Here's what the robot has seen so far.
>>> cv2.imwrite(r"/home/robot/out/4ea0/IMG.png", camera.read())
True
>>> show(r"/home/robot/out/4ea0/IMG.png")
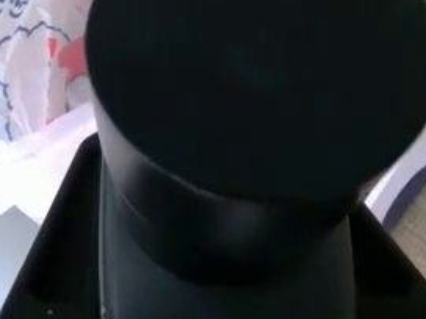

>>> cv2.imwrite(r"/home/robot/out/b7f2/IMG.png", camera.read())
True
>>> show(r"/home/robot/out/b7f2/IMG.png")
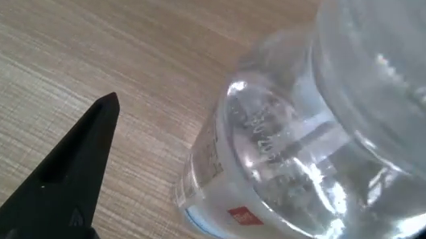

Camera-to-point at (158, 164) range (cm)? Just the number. 19.9
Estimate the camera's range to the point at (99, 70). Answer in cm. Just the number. 21.6
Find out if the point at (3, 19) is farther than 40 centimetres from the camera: No.
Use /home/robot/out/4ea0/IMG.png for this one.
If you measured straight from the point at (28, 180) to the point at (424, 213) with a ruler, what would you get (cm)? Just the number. 20.1
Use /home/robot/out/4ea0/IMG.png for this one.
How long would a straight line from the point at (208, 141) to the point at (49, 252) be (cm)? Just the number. 5.0
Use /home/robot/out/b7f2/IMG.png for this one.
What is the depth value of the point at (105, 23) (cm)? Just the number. 23.3
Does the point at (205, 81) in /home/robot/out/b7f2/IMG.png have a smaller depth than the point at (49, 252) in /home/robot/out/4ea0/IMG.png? No.
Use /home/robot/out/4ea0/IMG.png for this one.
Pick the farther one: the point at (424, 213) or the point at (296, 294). point at (424, 213)
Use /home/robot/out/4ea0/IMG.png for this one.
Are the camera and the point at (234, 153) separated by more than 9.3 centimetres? No.
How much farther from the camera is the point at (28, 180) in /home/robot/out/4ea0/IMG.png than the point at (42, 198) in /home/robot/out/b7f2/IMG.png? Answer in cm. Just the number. 18.8
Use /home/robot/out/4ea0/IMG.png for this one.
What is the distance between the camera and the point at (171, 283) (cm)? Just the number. 7.0
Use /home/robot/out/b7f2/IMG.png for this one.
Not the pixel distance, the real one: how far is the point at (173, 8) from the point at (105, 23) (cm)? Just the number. 6.8
